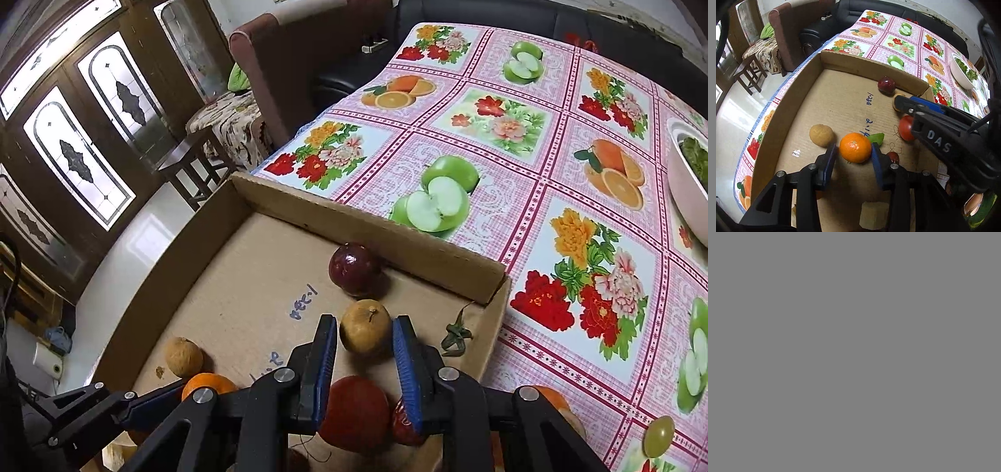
Q1. Tell me the distance from the viewpoint to the box seen at <787, 99>. In millimetres, please. Use a full sentence.
A1. In this image, the depth of the box seen at <787, 99> is roughly 125 millimeters.

Q2. Say whether the point at <899, 50> is located less than 600 millimeters from the camera that shot this. True or false?
A2. True

Q3. What's the 3D distance the point at <940, 66> to the box seen at <787, 99> in millimetres? Use a full sentence.
A3. The direct distance between the point at <940, 66> and the box seen at <787, 99> works out to 410 millimeters.

Q4. Would you say the point at <940, 66> lies more than 510 millimeters from where the camera is? True or false?
A4. False

Q5. What's the camera depth reading for the point at <804, 79> in millimetres? Use a full sentence.
A5. The distance from the camera to the point at <804, 79> is 148 millimeters.

Q6. Work out how much farther the point at <792, 77> lies from the camera than the point at <909, 130> does. In millimetres, please. Use a full sentence.
A6. Compared with the point at <909, 130>, the point at <792, 77> is farther from the lens by 61 millimeters.

Q7. Give me the range from the camera to the point at <838, 201>. In millimetres, please. Use a full sentence.
A7. The distance between the camera and the point at <838, 201> comes out to 103 millimeters.

